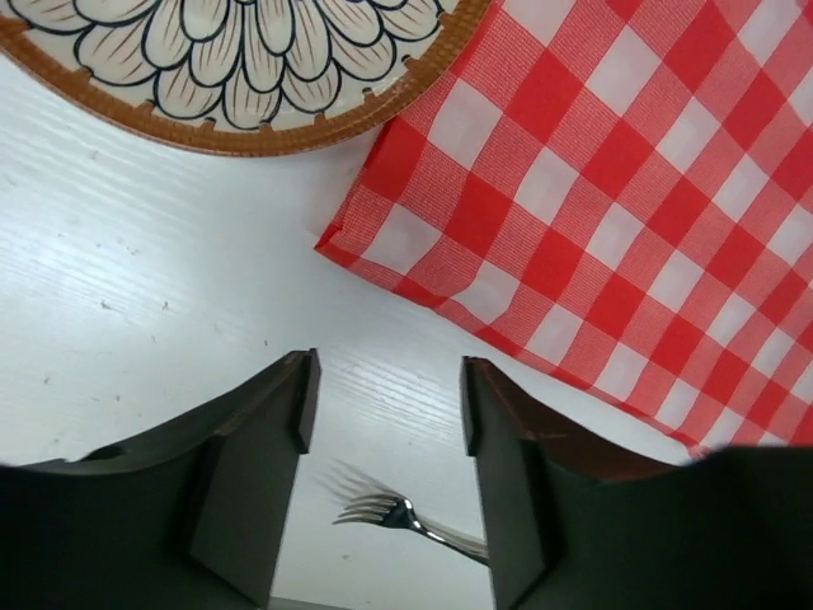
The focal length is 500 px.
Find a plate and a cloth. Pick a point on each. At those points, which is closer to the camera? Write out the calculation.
Plate: at (226, 76), depth ~ 19.7 cm
Cloth: at (591, 197), depth ~ 26.8 cm
Compare the depths: 19.7 < 26.8
Answer: plate
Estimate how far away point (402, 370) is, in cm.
28.7
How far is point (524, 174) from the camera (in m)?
0.25
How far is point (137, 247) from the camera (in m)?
0.23
